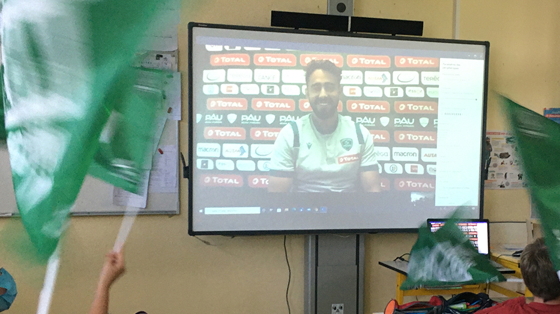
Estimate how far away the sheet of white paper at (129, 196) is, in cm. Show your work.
Endpoints: (144, 171), (144, 208)
Actual size ~ 22.8 cm
Size in the image = 208 - 171 = 37 px
Focal length ~ 690 px
Depth = focal length * actual size / size in the image = 690 * 22.8 / 37 = 425.2 cm
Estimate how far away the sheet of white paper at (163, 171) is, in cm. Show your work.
Endpoints: (163, 145), (163, 192)
Actual size ~ 30.2 cm
Size in the image = 192 - 145 = 47 px
Depth = focal length * actual size / size in the image = 690 * 30.2 / 47 = 443.4 cm
